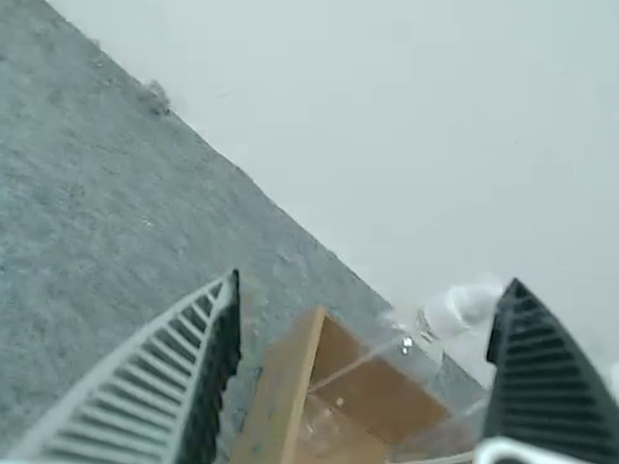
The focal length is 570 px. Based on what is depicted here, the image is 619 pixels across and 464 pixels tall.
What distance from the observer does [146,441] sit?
0.084 metres

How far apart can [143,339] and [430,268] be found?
1.592 ft

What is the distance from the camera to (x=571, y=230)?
509 millimetres

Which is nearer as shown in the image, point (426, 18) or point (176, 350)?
point (176, 350)

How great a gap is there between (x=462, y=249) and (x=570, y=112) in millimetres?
153

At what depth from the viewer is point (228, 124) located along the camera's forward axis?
0.555 metres

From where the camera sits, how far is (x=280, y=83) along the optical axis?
0.524 m

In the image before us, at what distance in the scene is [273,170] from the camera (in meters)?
0.564

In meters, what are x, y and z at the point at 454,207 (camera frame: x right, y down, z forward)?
(0.134, -0.023, 0.529)

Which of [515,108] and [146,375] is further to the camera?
[515,108]

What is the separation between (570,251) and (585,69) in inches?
6.31

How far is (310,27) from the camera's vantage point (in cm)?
49.6

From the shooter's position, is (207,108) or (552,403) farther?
(207,108)

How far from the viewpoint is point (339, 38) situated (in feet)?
1.619

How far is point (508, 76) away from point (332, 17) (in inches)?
6.10

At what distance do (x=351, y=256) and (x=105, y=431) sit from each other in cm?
49.5

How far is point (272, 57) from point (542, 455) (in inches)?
19.03

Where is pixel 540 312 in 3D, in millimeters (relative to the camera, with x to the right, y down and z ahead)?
(41, 14, 104)

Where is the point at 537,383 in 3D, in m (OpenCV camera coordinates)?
(0.035, 0.023, 0.089)

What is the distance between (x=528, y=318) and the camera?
4.08 inches

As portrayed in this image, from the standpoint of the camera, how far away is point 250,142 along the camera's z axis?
1.828 ft
